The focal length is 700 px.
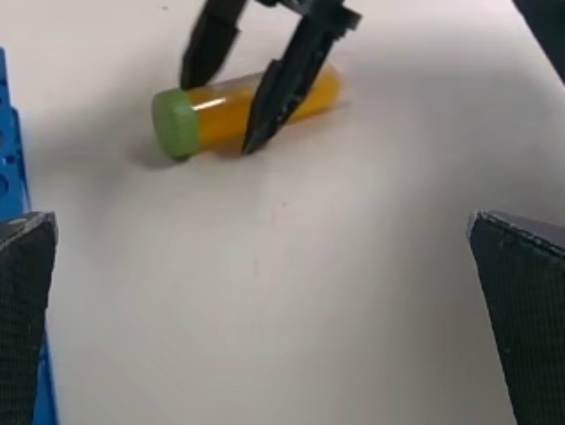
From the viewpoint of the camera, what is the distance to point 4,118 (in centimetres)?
29.9

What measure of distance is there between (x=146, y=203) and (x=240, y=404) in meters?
0.120

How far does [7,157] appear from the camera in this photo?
0.903 ft

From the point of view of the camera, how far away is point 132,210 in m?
0.320

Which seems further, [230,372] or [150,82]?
[150,82]

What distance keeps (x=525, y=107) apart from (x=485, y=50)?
74 mm

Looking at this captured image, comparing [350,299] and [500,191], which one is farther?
[500,191]

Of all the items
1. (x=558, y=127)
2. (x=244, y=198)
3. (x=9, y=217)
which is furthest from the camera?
(x=558, y=127)

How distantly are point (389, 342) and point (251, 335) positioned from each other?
0.051 m

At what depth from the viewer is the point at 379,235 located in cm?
31.4

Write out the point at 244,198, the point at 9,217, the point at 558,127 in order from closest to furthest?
1. the point at 9,217
2. the point at 244,198
3. the point at 558,127

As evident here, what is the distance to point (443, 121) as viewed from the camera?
15.53 inches

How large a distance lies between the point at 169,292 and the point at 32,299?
19.5cm

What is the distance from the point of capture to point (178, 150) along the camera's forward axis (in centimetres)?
34.7

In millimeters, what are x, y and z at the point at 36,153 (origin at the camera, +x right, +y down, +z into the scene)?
(-129, -31, 353)

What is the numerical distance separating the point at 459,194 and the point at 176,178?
0.443ft

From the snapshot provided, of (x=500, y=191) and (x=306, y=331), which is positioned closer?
(x=306, y=331)

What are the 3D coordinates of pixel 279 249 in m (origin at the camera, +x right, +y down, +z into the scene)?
(-0.002, 0.016, 0.304)

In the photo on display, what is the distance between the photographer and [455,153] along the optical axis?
369 millimetres

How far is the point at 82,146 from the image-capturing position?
35.9cm

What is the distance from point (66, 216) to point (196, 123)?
0.078m

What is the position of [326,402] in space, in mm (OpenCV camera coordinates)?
(14, 64, 242)

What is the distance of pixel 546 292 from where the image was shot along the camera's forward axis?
8.5 cm
